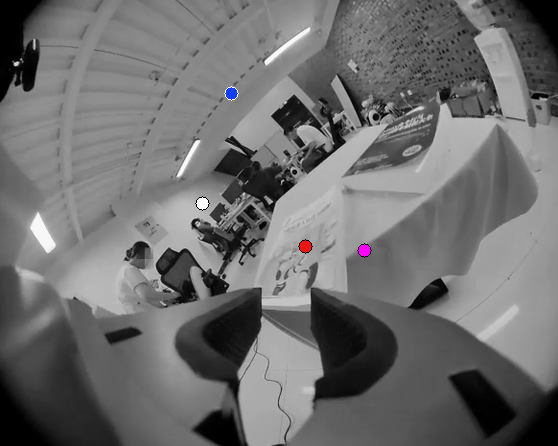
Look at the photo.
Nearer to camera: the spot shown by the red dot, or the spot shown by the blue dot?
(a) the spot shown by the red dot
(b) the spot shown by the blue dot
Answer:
(a)
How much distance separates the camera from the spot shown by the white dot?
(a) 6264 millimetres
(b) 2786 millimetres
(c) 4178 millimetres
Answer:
(c)
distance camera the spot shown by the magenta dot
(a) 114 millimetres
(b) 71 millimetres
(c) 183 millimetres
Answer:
(c)
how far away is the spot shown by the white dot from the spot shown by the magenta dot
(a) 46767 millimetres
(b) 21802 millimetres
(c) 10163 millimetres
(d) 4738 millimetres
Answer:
(d)
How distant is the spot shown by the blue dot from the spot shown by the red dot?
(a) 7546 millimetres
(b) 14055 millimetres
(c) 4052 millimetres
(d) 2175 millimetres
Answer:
(c)
